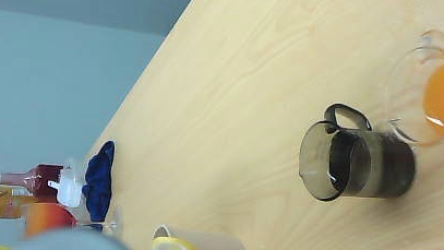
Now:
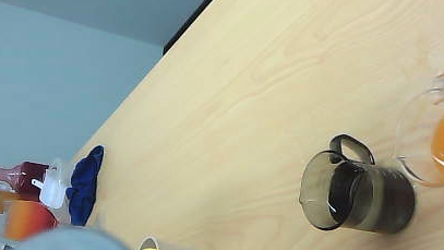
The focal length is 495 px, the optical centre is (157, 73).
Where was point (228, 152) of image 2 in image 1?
[232, 133]
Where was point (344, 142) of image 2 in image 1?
[338, 111]
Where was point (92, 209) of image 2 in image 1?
[109, 204]
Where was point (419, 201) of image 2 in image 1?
[418, 162]
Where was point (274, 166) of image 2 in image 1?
[276, 142]
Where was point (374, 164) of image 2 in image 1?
[371, 129]
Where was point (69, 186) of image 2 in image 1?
[84, 183]
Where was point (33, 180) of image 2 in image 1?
[49, 182]
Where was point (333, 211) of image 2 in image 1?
[333, 181]
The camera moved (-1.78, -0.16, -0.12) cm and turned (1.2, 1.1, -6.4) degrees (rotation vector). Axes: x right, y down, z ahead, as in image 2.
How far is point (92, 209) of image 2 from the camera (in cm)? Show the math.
Match in image 1: (109, 204)
Lens distortion: small
Without the rotation = (109, 204) rotated by (-1.2, -1.1, 6.4) degrees = (84, 209)
Disparity in x = 84 − 92 = -8 px, too small to triangulate
Depth ≈ 113.3 cm
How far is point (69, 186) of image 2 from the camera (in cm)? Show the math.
Match in image 1: (84, 183)
Lens distortion: small
Without the rotation = (84, 183) rotated by (-1.2, -1.1, 6.4) degrees = (61, 185)
Disparity in x = 61 − 69 = -8 px, too small to triangulate
Depth ≈ 119.7 cm
